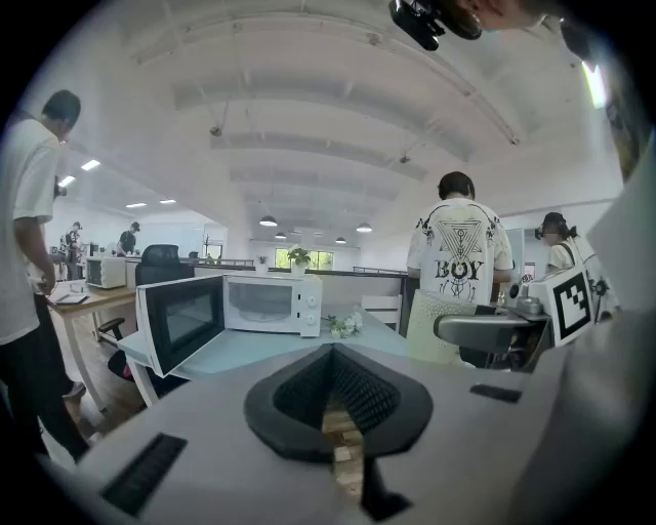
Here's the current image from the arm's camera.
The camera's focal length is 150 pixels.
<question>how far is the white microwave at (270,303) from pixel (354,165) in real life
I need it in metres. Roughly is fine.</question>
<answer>3.80 m.</answer>
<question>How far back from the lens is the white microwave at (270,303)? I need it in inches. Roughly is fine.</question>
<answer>32 in.</answer>
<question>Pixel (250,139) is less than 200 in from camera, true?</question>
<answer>Yep.</answer>
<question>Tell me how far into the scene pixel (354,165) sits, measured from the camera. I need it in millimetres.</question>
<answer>3403 mm.</answer>
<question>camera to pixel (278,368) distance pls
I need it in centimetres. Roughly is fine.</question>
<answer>7 cm.</answer>
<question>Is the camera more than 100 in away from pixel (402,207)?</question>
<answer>Yep.</answer>
